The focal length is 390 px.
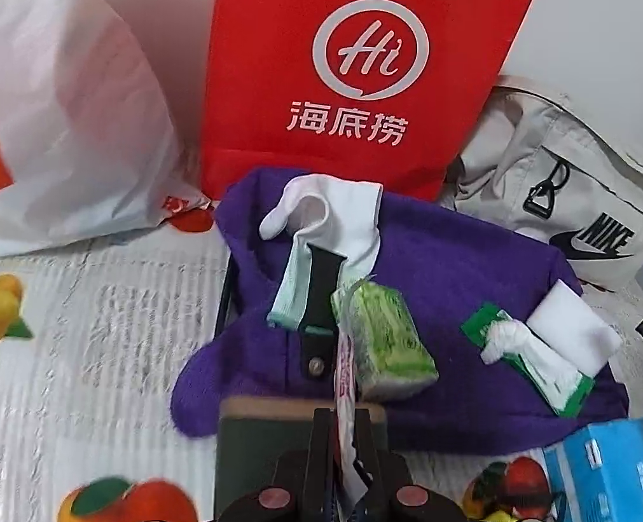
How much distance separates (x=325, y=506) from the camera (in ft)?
0.219

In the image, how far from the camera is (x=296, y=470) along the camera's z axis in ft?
0.266

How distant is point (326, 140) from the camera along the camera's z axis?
0.315 metres

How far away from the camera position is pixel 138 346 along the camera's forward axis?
229 mm

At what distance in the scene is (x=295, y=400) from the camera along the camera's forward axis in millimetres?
167

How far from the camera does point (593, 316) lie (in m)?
0.271

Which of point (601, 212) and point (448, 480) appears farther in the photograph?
point (601, 212)

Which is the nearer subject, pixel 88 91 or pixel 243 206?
pixel 88 91

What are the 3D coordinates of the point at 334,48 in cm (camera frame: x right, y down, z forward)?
(0.7, -15.5, 25.2)

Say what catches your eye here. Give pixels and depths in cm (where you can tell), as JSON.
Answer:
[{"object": "purple towel", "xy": [447, 287], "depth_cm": 33.1}, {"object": "green wipe packet", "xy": [530, 357], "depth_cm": 27.2}, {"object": "thin fruit-printed packet", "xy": [345, 382]}, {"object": "white sock", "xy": [332, 223]}, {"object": "dark box", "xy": [243, 452], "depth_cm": 14.5}, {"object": "red paper bag", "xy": [358, 45], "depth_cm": 25.2}]

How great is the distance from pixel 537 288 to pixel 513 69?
26.8cm

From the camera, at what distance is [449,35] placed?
250 millimetres

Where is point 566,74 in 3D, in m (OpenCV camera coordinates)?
(0.314, -0.262, 0.402)

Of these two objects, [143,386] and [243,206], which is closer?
[143,386]

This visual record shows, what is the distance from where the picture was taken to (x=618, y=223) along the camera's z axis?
0.350 meters

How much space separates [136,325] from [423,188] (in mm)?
280

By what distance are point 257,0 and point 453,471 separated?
0.339 metres

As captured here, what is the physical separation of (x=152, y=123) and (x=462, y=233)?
0.290 m
